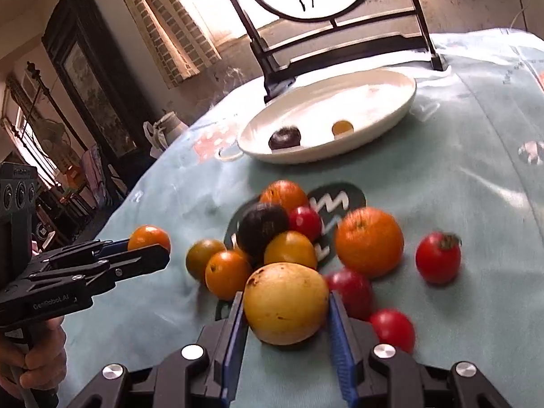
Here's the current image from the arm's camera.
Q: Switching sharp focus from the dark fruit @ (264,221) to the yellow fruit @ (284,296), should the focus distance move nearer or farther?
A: nearer
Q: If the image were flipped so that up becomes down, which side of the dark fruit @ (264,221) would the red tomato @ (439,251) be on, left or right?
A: right
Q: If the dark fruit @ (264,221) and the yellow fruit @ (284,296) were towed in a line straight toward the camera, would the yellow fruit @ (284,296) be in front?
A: yes
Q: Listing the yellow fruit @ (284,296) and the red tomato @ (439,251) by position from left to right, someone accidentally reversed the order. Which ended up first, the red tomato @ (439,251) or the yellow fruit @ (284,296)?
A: the red tomato
